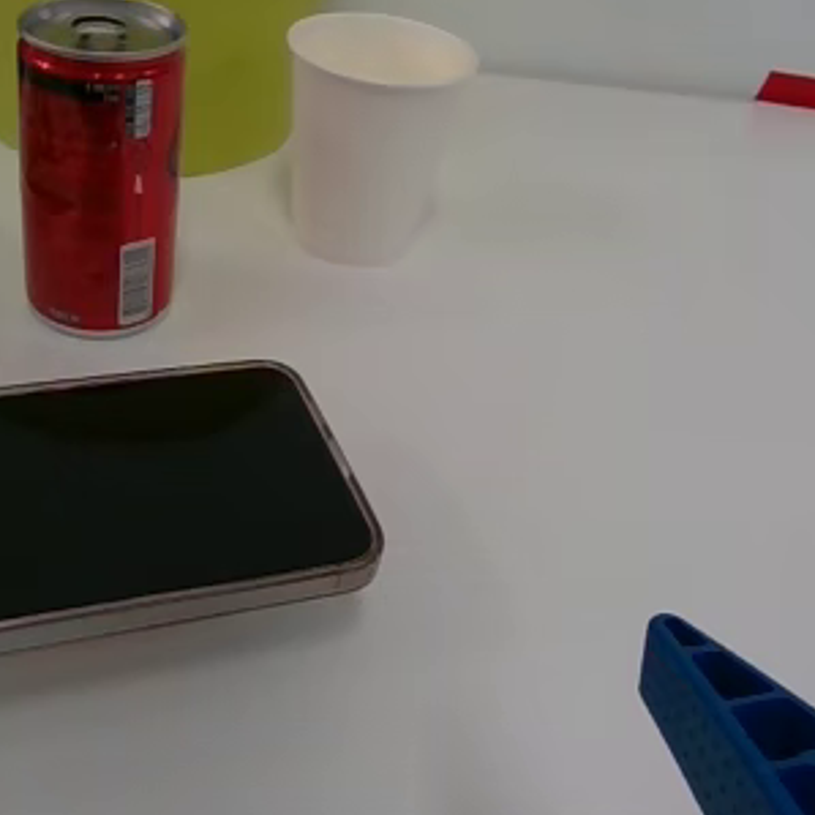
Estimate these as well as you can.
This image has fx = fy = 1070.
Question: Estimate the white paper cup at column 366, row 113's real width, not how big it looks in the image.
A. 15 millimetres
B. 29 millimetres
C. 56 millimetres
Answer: C. 56 millimetres

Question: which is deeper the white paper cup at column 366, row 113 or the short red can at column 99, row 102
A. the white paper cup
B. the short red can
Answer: A. the white paper cup

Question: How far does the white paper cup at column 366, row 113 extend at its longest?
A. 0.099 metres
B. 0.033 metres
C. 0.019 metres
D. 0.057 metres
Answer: A. 0.099 metres

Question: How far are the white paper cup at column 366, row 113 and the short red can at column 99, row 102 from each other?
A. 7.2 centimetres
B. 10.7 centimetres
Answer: B. 10.7 centimetres

